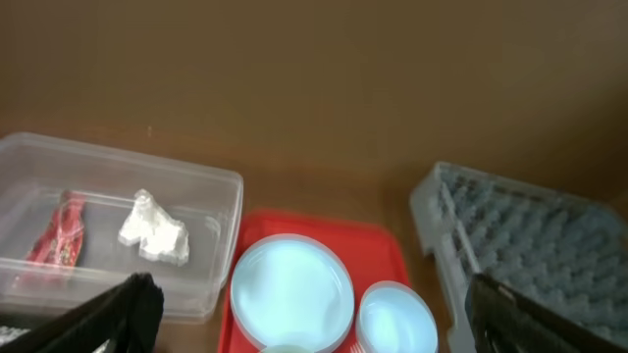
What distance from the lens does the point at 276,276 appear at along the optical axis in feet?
1.621

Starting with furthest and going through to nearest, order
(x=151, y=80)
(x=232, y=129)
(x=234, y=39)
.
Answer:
(x=232, y=129)
(x=151, y=80)
(x=234, y=39)

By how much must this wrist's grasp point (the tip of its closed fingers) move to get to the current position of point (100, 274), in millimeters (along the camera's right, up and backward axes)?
(-259, -83, -287)

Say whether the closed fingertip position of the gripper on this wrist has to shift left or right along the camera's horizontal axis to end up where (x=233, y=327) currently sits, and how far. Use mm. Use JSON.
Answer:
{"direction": "left", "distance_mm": 109}

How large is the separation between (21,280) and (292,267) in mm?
332

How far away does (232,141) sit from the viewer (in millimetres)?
660

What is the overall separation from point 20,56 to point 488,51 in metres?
0.780

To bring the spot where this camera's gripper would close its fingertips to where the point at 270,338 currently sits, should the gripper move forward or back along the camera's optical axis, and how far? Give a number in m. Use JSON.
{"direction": "forward", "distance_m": 0.331}

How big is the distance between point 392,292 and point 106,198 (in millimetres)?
472

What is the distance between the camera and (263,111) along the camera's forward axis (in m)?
0.611

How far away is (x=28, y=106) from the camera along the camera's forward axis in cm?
57.8

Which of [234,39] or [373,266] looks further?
[373,266]

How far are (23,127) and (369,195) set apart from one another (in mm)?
663

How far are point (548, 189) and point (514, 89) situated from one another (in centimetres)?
29.2

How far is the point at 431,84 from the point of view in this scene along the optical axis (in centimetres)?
58.7

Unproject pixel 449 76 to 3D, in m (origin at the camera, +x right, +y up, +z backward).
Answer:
(0.245, 0.183, -0.576)

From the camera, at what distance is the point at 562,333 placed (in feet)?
0.197

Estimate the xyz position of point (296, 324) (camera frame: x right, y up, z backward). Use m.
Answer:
(-0.026, -0.208, -0.451)

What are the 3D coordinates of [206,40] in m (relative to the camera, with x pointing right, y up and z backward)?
(-0.174, 0.220, -0.510)

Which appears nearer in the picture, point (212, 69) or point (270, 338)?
point (270, 338)

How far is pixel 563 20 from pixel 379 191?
1.441 ft

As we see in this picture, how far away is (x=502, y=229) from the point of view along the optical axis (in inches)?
25.57

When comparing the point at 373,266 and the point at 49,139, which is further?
the point at 373,266

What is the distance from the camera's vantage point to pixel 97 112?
595 millimetres

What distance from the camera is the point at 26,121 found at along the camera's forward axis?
56.9cm

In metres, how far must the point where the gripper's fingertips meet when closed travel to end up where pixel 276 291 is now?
0.409

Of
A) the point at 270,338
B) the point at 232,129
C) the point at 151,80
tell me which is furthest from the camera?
the point at 232,129
